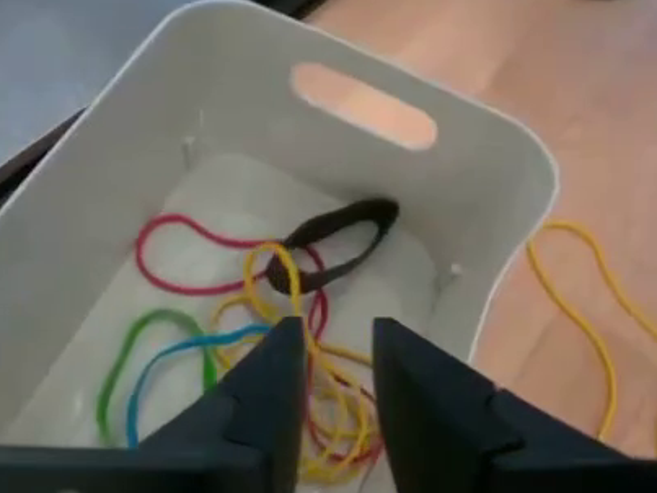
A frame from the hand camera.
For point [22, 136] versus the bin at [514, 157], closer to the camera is the bin at [514, 157].
